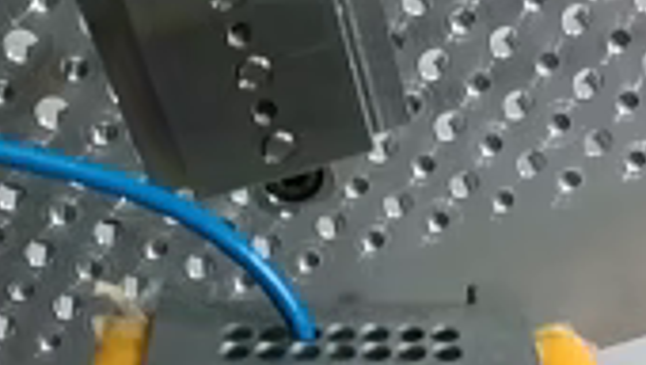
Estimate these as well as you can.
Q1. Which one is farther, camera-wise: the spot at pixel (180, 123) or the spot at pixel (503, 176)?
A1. the spot at pixel (503, 176)

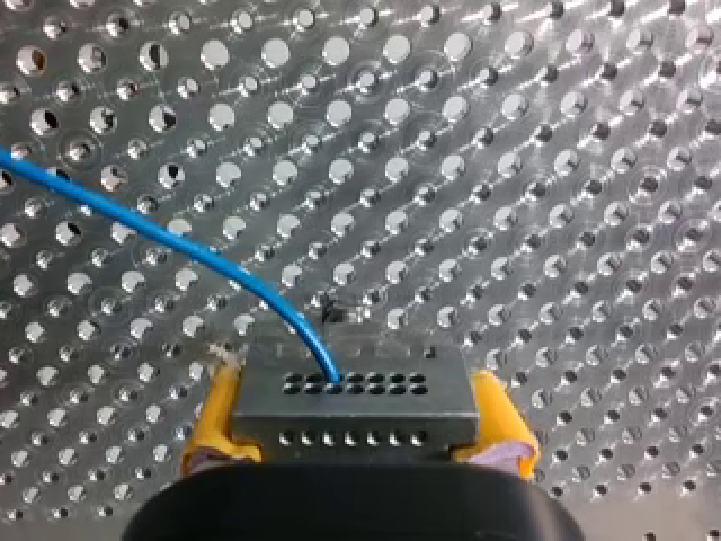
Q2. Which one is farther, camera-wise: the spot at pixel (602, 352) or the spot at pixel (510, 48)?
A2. the spot at pixel (602, 352)

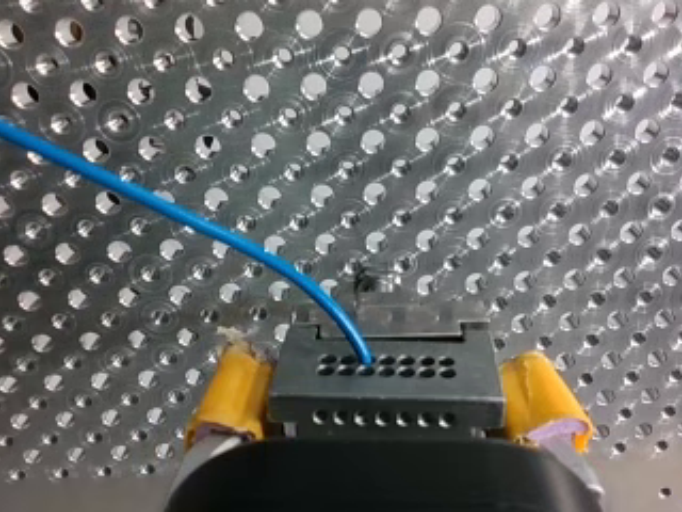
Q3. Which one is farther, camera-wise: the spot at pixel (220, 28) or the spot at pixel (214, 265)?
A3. the spot at pixel (214, 265)

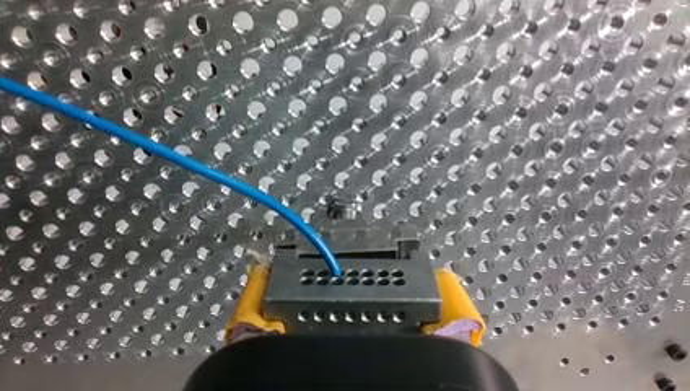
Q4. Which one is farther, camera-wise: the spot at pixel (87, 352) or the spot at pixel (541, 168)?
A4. the spot at pixel (87, 352)

